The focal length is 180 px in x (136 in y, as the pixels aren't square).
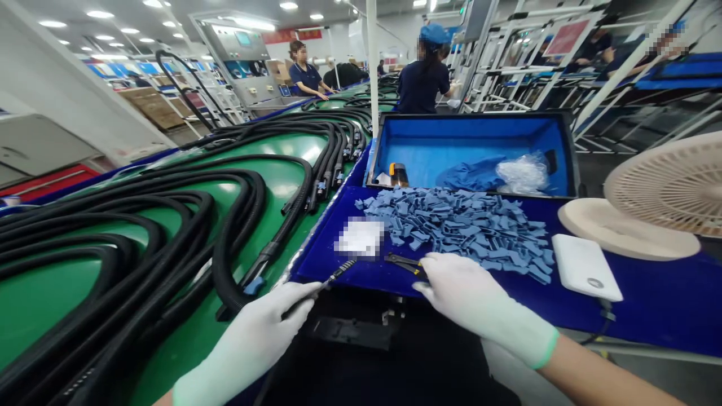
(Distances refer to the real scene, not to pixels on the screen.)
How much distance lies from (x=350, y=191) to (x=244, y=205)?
0.392m

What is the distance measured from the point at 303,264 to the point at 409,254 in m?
0.245

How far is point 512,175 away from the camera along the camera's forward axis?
62.1 cm

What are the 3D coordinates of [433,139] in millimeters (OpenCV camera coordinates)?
(306, -378, 806)

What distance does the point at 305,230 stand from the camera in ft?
1.811

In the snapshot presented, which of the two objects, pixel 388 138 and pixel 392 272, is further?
pixel 388 138

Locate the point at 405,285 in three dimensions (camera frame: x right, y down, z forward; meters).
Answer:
(0.077, 0.216, 0.348)

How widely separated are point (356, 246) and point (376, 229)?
0.067 metres

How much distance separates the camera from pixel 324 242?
43.9 centimetres

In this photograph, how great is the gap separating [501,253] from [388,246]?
0.763 ft

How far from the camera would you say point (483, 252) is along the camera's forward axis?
36.5 centimetres

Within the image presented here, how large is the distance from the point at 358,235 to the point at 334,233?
91 mm

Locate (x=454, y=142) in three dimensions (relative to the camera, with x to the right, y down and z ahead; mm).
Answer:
(401, -363, 806)

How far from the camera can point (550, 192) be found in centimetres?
59.0

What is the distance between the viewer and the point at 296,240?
1.725 feet

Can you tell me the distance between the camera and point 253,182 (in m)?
0.774

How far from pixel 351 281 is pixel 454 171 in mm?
652

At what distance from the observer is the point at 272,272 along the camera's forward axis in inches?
18.17

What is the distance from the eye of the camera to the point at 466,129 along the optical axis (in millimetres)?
755
